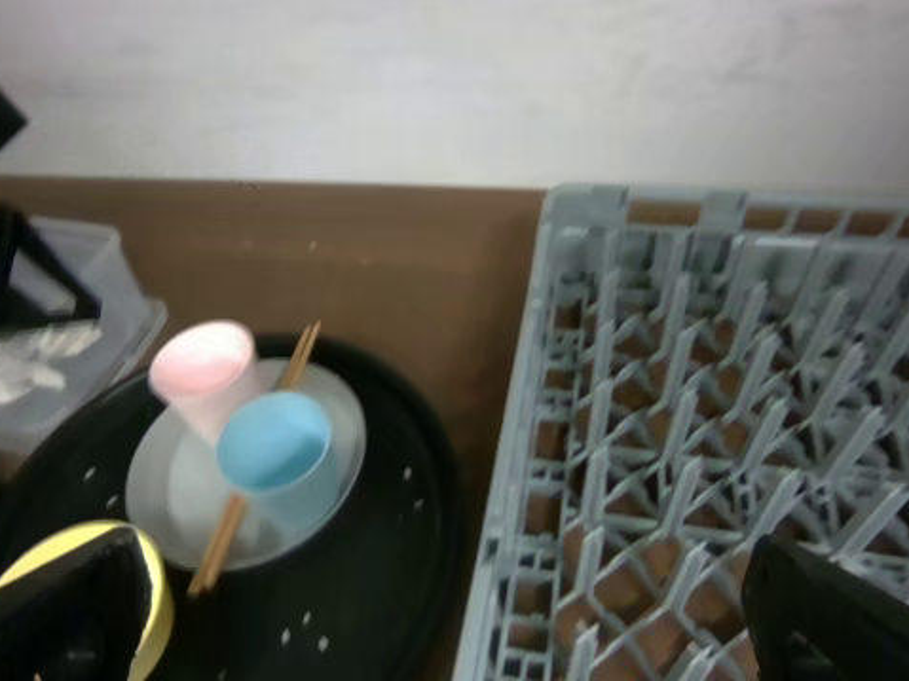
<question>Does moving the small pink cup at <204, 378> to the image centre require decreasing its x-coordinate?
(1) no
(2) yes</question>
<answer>1</answer>
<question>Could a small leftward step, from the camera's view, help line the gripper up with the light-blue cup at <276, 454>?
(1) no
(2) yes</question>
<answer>2</answer>
